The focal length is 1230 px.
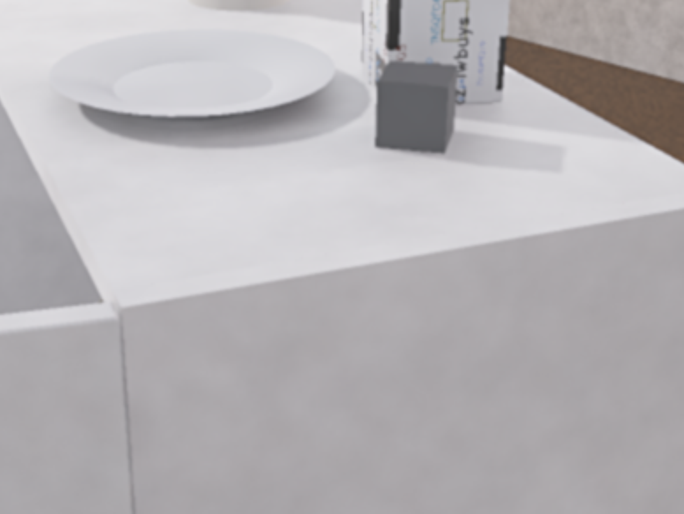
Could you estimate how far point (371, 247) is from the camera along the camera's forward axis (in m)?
0.517

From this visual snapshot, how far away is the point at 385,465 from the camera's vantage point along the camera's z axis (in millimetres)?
552

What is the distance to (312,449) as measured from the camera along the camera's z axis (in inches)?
20.95

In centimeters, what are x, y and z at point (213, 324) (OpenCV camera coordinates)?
(-5.1, 2.7, 48.6)

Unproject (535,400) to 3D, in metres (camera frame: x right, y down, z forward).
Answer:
(0.088, 0.065, 0.572)

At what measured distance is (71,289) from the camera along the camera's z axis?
3.323ft

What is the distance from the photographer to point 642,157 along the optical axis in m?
0.615

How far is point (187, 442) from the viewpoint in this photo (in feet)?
1.656

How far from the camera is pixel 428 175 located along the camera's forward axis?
23.26 inches

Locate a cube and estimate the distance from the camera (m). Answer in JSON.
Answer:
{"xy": [415, 106], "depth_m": 0.608}

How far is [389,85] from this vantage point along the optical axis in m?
0.606

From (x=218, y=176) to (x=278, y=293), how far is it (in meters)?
0.112

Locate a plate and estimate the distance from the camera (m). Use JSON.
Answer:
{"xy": [192, 73], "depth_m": 0.717}

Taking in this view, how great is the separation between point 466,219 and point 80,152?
0.660 ft
